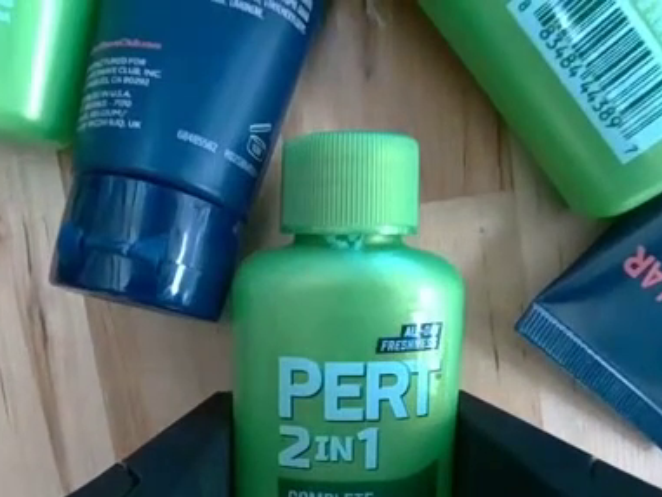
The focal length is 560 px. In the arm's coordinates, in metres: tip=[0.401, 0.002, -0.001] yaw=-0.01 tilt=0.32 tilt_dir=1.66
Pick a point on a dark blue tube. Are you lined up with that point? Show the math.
Dark blue tube: pixel (198, 59)
Spot straight below the gripper: (346, 408)
Error right in the image ≈ -0.024 m
Error up in the image ≈ 0.058 m
Image right, in the arm's axes = (cos(yaw), sin(yaw)) = (cos(-0.01), sin(-0.01)) = (1.000, -0.010)
Image up, in the arm's axes = (-sin(yaw), cos(yaw)) = (0.010, 1.000)
Move = error right × image right + error up × image up = -0.024 × (1.000, -0.010) + 0.058 × (0.010, 1.000) = (-0.023, 0.058) m
Goal = tip + move = (0.401, 0.002) + (-0.023, 0.058) = (0.378, 0.060) m
Distance to move = √((-0.023)² + 0.058²) = 0.062 m
Lined up (within 0.02 m)? 0.062 ≥ 0.02, so no
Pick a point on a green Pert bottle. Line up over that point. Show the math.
Green Pert bottle: pixel (344, 298)
Spot straight below the gripper: (346, 408)
Error right in the image ≈ -0.001 m
Error up in the image ≈ 0.022 m
Image right, in the arm's axes = (cos(yaw), sin(yaw)) = (cos(-0.01), sin(-0.01)) = (1.000, -0.010)
Image up, in the arm's axes = (-sin(yaw), cos(yaw)) = (0.010, 1.000)
Move = error right × image right + error up × image up = -0.001 × (1.000, -0.010) + 0.022 × (0.010, 1.000) = (-0.001, 0.022) m
Goal = tip + move = (0.401, 0.002) + (-0.001, 0.022) = (0.400, 0.024) m
Distance to move = √((-0.001)² + 0.022²) = 0.022 m
Lined up already (within 0.02 m)? 0.022 ≥ 0.02, so no
